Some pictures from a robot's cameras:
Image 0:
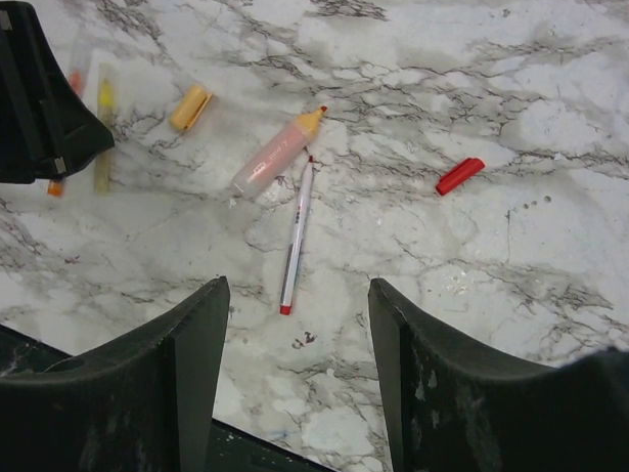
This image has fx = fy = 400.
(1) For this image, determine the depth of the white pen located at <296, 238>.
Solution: 33.8 cm, roughly.
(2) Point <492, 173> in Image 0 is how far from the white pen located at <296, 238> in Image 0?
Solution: Straight line: 17.4 cm.
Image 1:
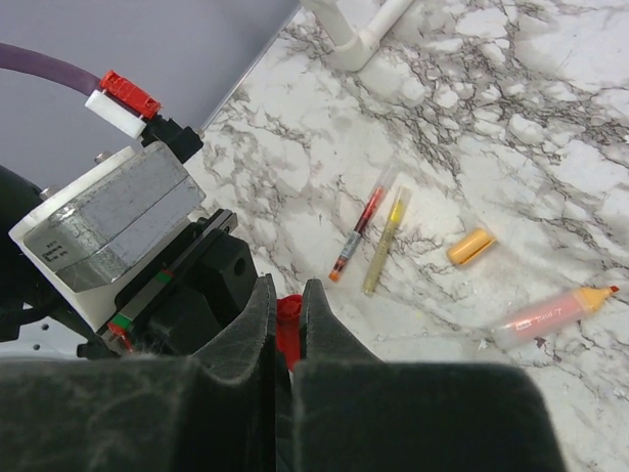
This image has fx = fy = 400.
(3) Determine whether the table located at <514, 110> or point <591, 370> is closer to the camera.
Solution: Point <591, 370>, by the look of it.
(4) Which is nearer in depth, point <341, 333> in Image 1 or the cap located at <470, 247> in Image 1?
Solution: The nearer one is point <341, 333> in Image 1.
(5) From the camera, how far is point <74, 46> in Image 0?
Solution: Looks like 36.8 cm.
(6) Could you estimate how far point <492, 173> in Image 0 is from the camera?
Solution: 33.8 cm.
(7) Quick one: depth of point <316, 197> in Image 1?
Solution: Somewhere near 48.5 cm.
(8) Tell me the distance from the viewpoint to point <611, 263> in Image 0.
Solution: Estimated at 32.7 cm.
